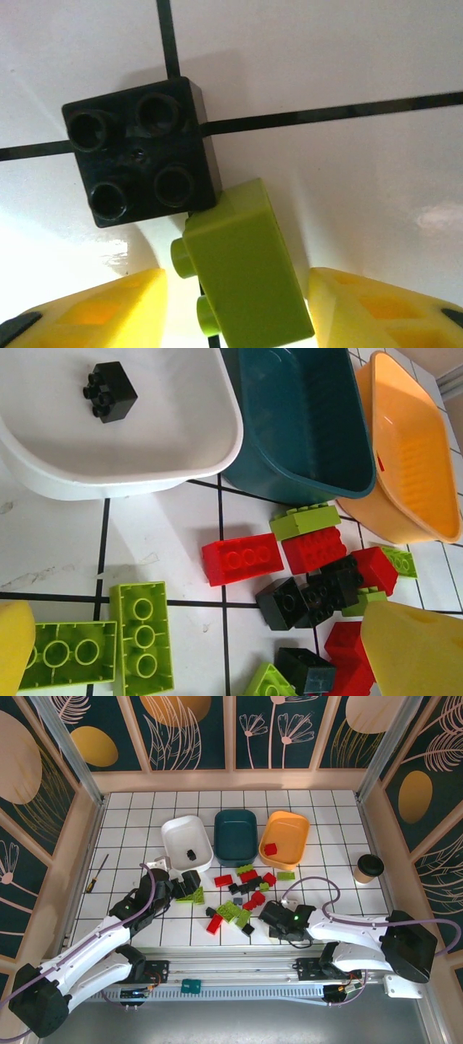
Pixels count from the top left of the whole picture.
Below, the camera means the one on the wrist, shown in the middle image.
### Tell me how much farther the gripper must advance to line up with the black brick at (109, 390). Give it in centimetres. Reply in plain English.
The black brick at (109, 390) is 17.0 cm ahead.

### Right or left: which way to slide the gripper toward the black brick at (109, 390)? Reply in plain English.
Confirmed: left.

### in the cam frame, jaws up or down toward the black brick at (109, 390)
Reply in plain English.
Up, in its own frame.

